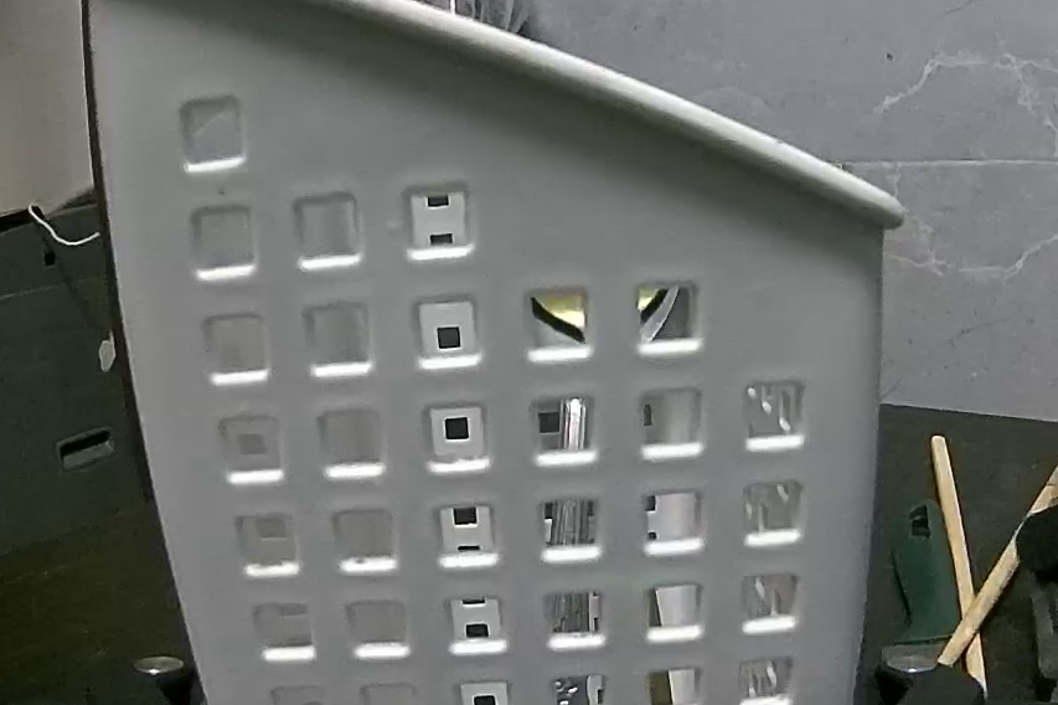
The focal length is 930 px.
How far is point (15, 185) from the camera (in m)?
1.339
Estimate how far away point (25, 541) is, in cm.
96.9
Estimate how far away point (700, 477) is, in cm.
8.9
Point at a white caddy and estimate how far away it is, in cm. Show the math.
Location: (489, 412)
Edges: (138, 391), (877, 460)
Apparent size = √((877 − 138)² + (460 − 391)²) = 742 px
Real size ≈ 7.5 cm
Depth = focal length × real size ÷ apparent size = 930 × 7.5 ÷ 742 = 9.4 cm
